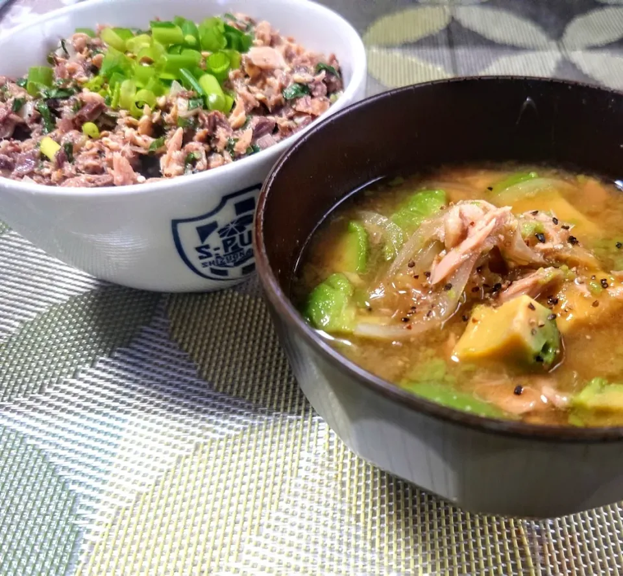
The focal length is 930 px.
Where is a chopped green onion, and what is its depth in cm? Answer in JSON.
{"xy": [182, 60], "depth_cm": 29.3}
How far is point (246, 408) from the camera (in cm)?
27.2
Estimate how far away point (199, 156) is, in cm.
27.2
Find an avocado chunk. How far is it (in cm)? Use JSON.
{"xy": [511, 335], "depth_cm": 23.1}
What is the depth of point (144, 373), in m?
0.281
